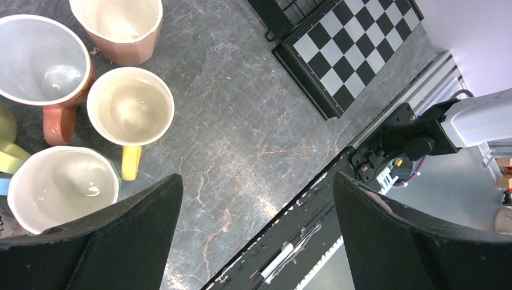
From the middle of the image, which direction, left or right, should a sideways sweep go so that it reaches the border having never met the yellow-handled mug near x=130, y=102?
(a) right
(b) left
a
Which word wrongly describes where the yellow-handled mug near x=130, y=102 is relative to the peach-handled mug near x=47, y=72, right or left?
(a) left
(b) right
a
